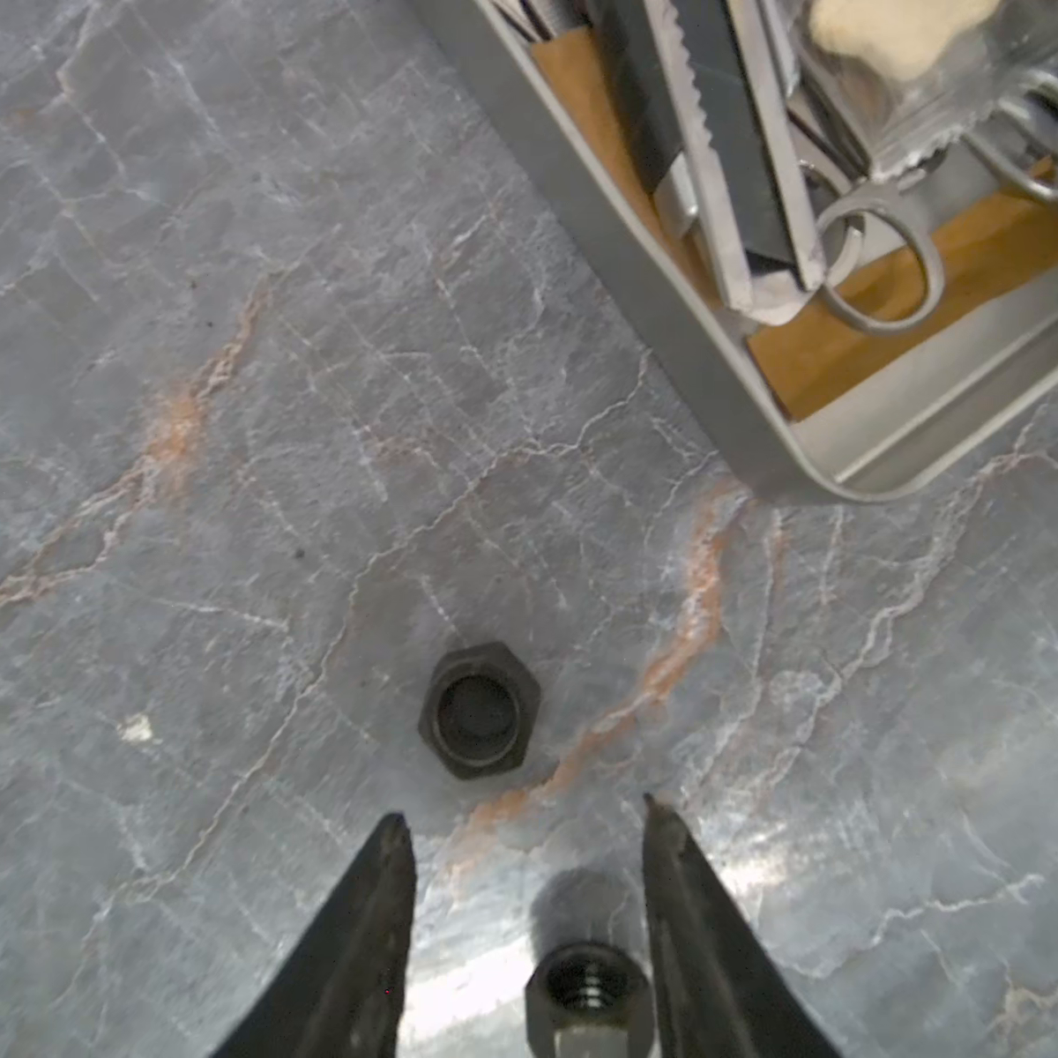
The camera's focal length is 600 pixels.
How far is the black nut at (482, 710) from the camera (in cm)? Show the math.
Real size: about 2.0 cm
Opposite edges: (427, 695), (532, 725)
Size in pixels = sqrt((532 - 427)^2 + (725 - 695)^2) = 109 px
Depth = focal length * real size / size in pixels = 600 * 2.0 / 109 = 11.0 cm
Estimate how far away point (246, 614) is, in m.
0.124
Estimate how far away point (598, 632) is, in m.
0.120
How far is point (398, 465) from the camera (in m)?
0.123
